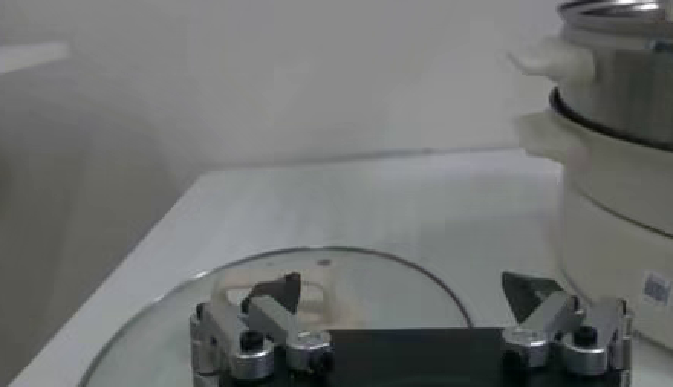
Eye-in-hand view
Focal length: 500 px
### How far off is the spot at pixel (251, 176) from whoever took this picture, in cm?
72.2

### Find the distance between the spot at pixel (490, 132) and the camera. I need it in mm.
709

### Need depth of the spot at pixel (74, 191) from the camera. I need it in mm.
807

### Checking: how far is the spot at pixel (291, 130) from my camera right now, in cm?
73.5

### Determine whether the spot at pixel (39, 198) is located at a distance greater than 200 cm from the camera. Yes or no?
No.

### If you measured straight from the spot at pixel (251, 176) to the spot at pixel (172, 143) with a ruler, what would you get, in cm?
13.8

